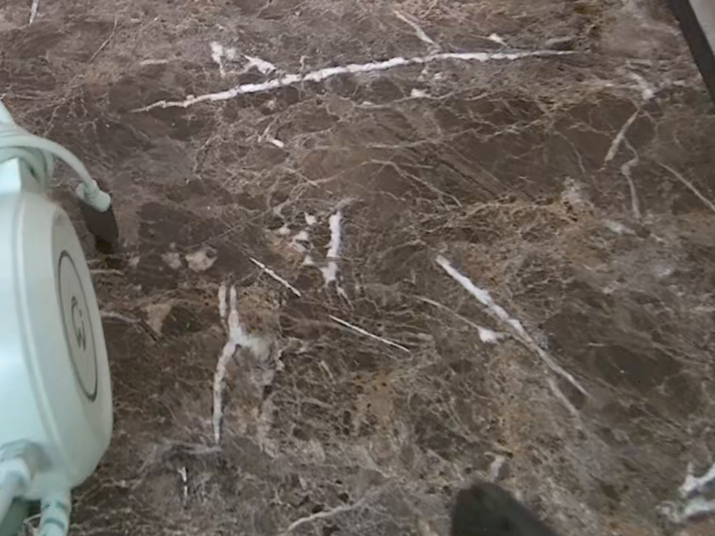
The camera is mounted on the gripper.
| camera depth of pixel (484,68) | 40.0 centimeters |
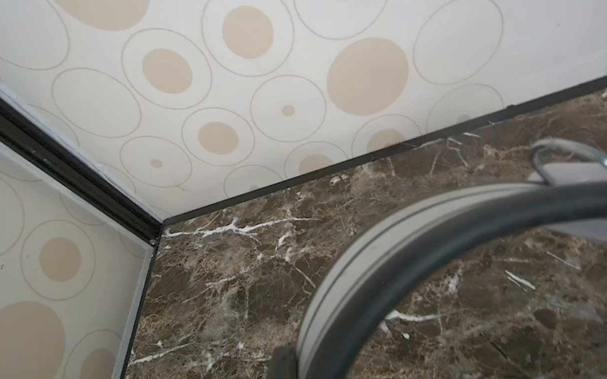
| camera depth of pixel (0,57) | 37.6 centimeters |
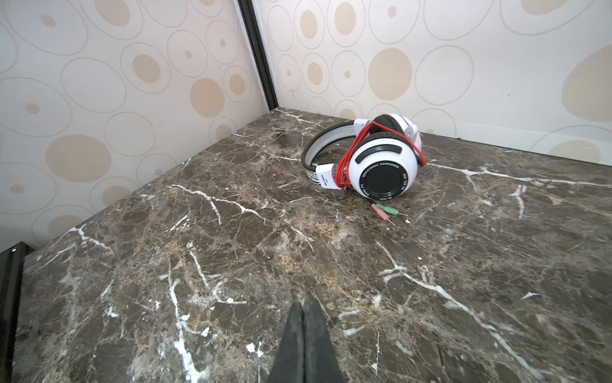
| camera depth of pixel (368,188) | 31.9 centimeters |
